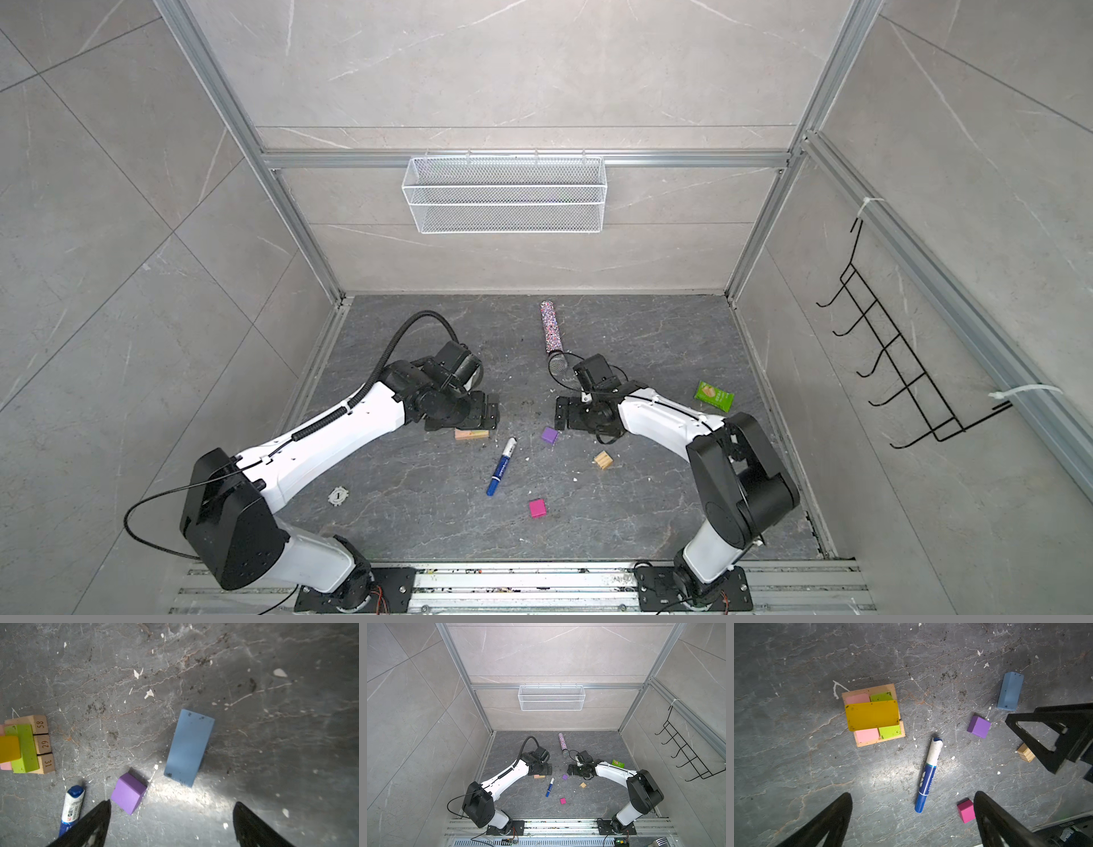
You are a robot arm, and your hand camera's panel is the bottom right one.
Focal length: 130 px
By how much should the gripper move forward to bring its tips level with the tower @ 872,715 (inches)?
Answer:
2.9 in
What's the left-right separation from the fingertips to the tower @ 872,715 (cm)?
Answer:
4.5 cm left
